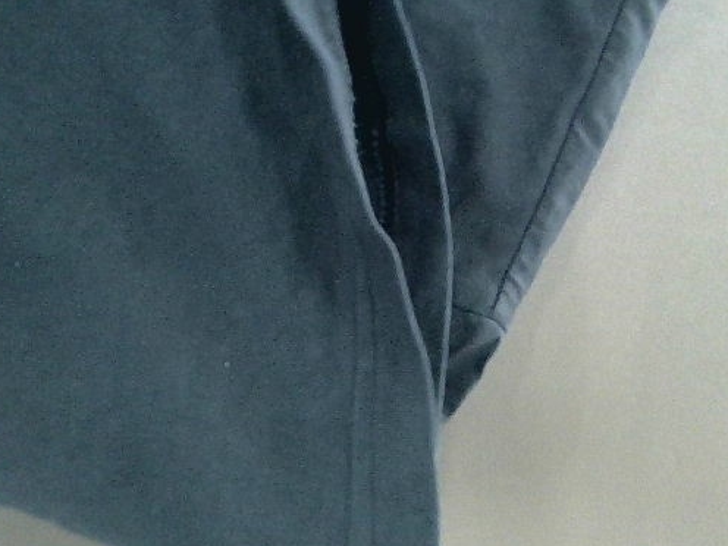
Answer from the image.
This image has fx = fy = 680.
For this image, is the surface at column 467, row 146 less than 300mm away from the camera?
yes
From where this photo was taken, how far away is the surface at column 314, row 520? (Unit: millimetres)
roughly 186mm
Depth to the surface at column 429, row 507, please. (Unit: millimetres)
roughly 175mm
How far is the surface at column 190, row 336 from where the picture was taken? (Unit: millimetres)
roughly 188mm
